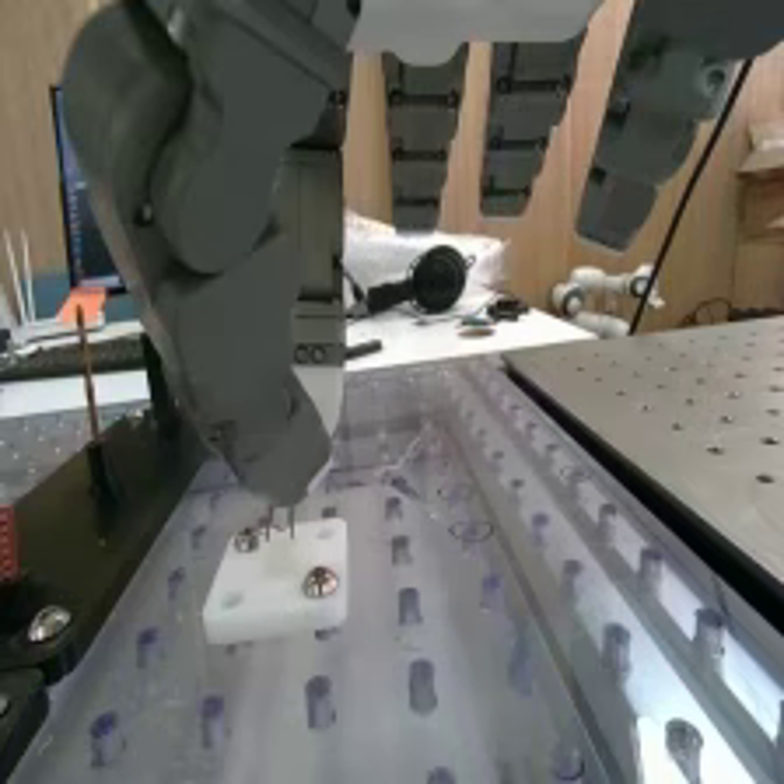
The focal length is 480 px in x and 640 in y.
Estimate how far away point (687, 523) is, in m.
0.172
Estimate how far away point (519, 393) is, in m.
0.288
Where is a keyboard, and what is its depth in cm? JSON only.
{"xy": [117, 355], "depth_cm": 81.3}
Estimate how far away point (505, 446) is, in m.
0.227
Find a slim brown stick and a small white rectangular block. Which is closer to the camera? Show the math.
Slim brown stick: at (92, 418), depth ≈ 20.9 cm
Small white rectangular block: at (257, 593), depth ≈ 13.8 cm
Comparison: 13.8 < 20.9
Closer to the camera: small white rectangular block
